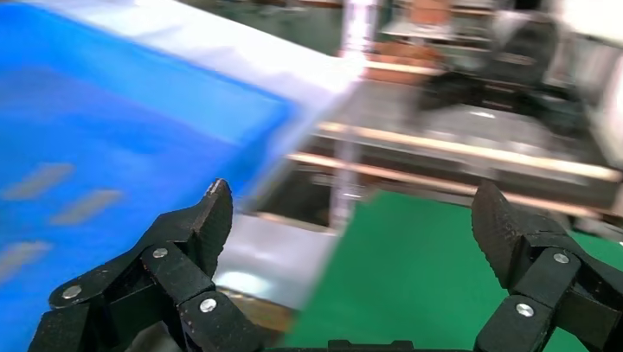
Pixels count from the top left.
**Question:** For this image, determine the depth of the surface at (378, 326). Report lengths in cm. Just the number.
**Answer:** 57.5

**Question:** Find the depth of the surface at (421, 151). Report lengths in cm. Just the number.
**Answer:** 105.9

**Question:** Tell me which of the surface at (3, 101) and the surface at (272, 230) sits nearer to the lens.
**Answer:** surface at (3, 101)

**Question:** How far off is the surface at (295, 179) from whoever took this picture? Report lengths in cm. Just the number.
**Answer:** 148.0

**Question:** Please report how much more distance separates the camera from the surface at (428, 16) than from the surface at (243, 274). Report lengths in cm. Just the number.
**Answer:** 264.9

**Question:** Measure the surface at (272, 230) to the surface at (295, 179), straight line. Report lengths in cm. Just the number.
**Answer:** 69.8

